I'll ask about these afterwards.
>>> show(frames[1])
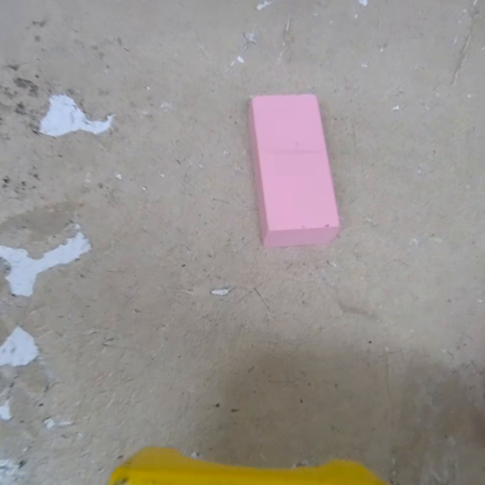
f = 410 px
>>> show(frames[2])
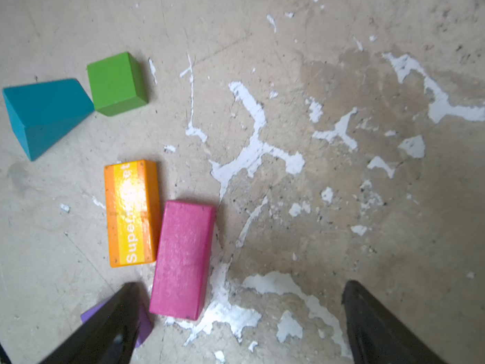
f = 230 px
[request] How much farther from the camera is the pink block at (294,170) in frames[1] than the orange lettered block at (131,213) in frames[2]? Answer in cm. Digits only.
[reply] 2.4
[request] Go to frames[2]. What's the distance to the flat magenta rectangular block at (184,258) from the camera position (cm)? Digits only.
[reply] 13.6
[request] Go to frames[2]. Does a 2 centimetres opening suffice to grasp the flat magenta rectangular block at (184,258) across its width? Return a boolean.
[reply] false
